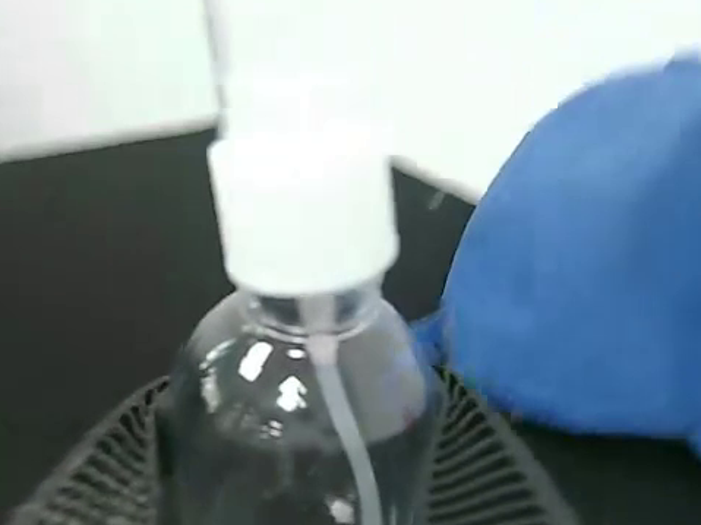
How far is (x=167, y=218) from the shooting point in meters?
0.347

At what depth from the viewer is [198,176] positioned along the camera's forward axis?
0.394 meters

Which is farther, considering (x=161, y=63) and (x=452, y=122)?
(x=161, y=63)

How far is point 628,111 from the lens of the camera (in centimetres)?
23.4

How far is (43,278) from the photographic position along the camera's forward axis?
0.947ft

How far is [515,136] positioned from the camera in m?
0.422

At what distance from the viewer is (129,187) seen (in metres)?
0.372

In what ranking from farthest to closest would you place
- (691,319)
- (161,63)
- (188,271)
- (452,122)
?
1. (161,63)
2. (452,122)
3. (188,271)
4. (691,319)

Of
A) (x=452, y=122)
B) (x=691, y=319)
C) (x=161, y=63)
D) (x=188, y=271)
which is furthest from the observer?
(x=161, y=63)

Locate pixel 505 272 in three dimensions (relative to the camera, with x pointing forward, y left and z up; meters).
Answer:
(0.239, -0.055, -0.004)

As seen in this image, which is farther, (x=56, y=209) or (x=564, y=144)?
(x=56, y=209)

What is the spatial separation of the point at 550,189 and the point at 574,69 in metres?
0.185

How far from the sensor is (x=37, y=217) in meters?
0.334

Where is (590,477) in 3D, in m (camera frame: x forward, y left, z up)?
(0.222, -0.078, -0.070)

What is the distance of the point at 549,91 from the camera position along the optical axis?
0.399 metres

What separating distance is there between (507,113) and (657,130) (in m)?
0.205

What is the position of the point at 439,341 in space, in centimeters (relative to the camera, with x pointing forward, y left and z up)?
(26.3, -3.5, -3.1)

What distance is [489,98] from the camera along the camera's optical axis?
42.8cm

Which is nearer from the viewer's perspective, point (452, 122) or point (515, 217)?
point (515, 217)

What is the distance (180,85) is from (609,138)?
50.4 centimetres

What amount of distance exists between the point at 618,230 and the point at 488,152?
224 millimetres

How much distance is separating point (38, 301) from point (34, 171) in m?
0.134

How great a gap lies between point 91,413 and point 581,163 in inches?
7.40
